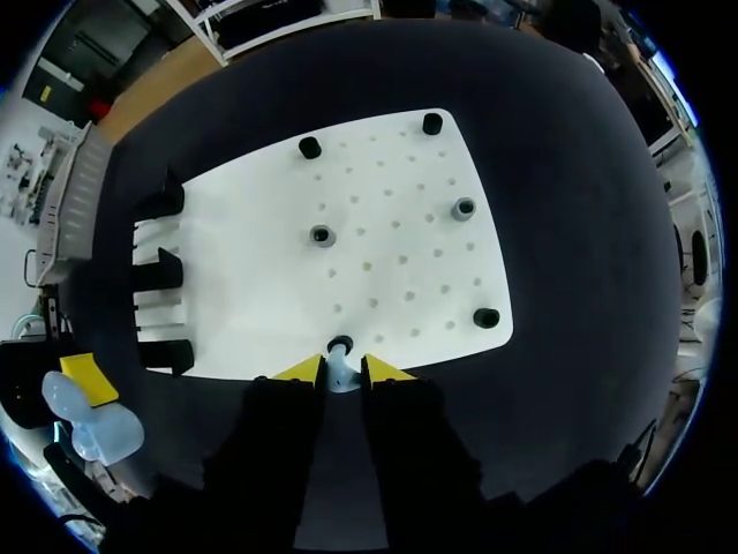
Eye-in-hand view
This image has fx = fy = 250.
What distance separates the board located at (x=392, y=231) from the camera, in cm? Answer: 13.4 cm.
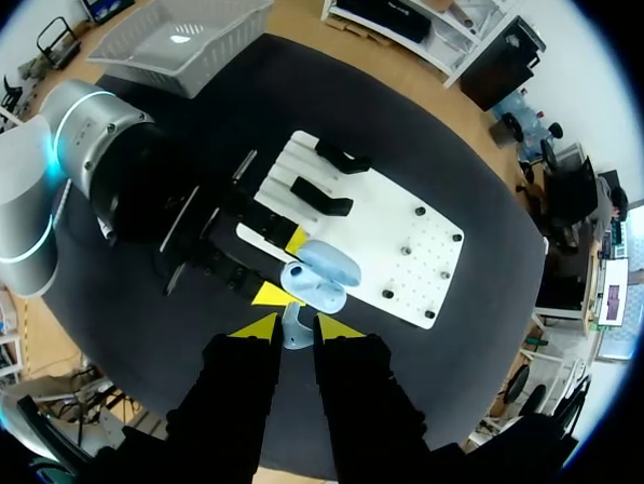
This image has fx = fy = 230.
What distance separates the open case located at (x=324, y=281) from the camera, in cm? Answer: 15.6 cm.
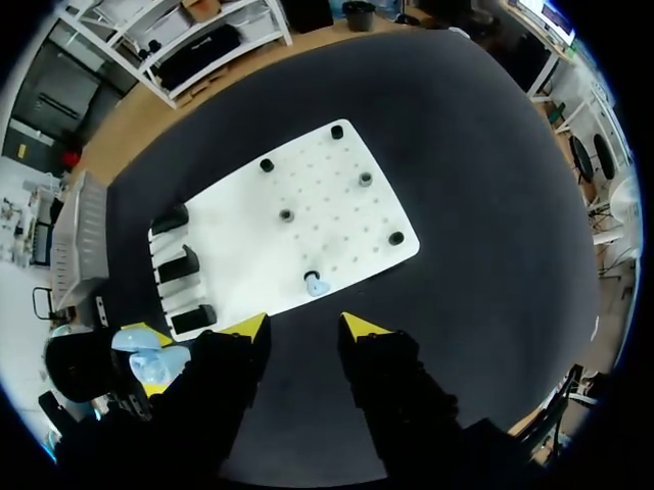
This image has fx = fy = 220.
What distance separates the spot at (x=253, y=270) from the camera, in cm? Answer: 20.3 cm.
